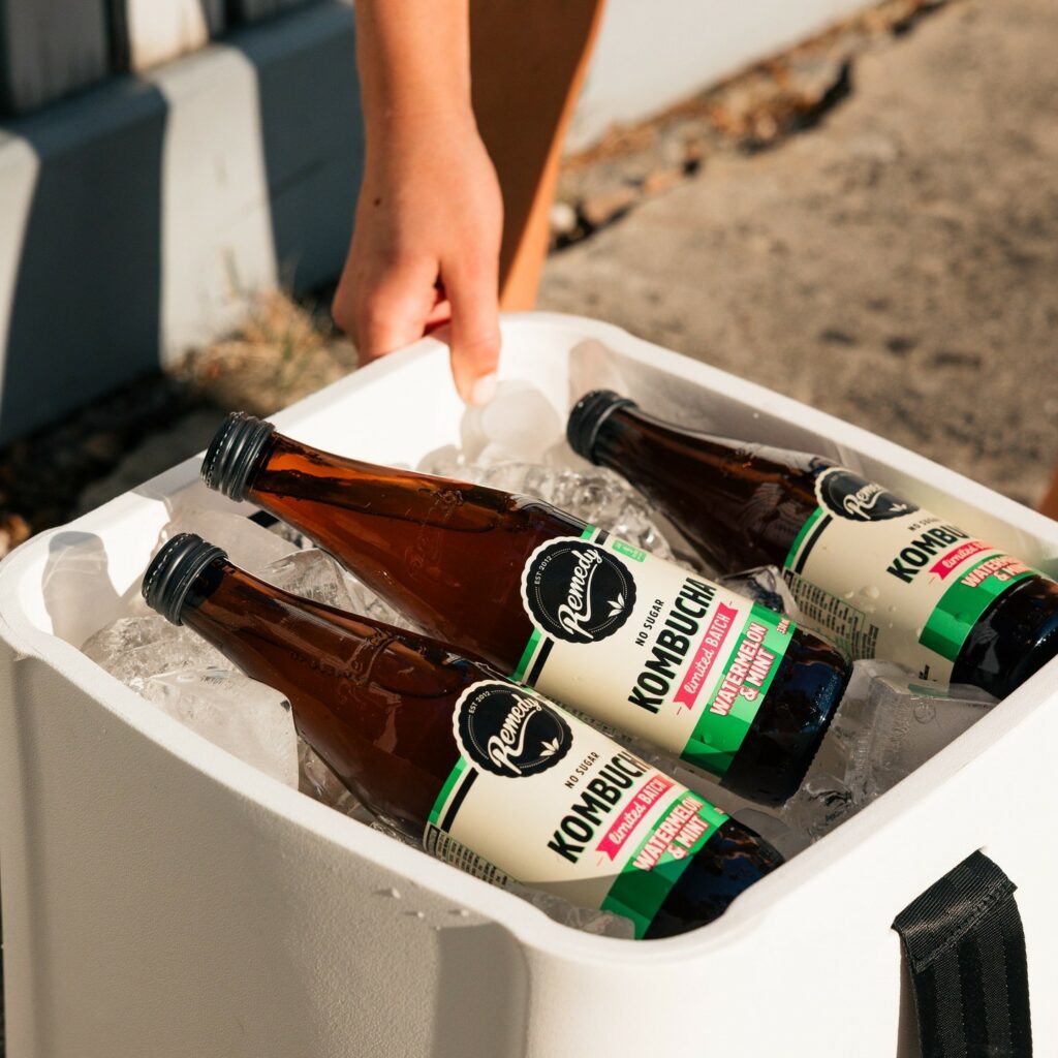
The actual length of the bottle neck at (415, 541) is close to 103 millimeters.
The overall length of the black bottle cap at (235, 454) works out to 26 millimeters.
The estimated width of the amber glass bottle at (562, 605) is 51 millimeters.
